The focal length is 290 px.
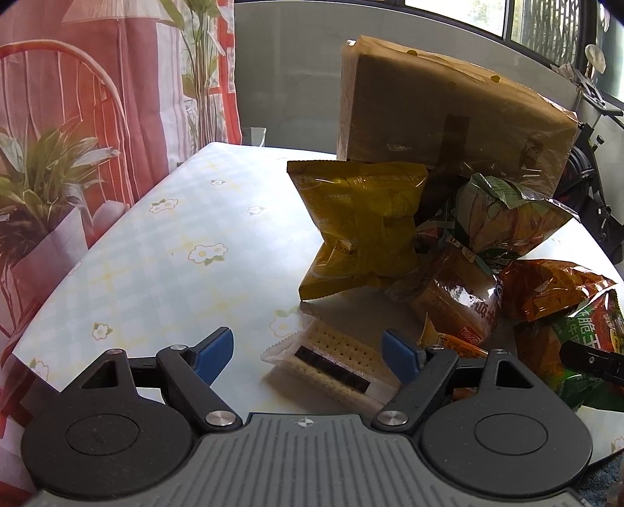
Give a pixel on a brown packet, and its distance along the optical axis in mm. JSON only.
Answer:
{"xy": [456, 296], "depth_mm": 220}

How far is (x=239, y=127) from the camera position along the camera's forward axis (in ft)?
2.74

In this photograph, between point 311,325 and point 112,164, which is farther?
point 112,164

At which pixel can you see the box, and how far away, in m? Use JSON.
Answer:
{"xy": [448, 112], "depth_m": 0.241}

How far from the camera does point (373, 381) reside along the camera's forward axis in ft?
0.67

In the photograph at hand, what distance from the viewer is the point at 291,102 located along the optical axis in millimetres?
1357

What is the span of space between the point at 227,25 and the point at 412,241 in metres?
0.78

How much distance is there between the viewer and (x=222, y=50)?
603mm

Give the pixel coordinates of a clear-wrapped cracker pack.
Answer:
(332, 362)

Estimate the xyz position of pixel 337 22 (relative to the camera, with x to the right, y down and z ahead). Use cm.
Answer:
(15.3, -117.9, 105.6)

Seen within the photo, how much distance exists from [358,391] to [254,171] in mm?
404

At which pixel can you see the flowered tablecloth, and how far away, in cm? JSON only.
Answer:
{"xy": [175, 253], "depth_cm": 31.8}

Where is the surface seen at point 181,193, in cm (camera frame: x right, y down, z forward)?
(-19.7, -11.3, 42.3)

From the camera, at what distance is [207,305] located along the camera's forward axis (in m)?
0.27

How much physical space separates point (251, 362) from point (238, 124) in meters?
0.81

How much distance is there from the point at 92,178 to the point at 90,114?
3.74 inches

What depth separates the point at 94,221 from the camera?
35.2 centimetres

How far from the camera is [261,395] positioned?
20.5cm

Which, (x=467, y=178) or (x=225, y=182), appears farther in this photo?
(x=225, y=182)

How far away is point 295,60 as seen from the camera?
1.20 meters
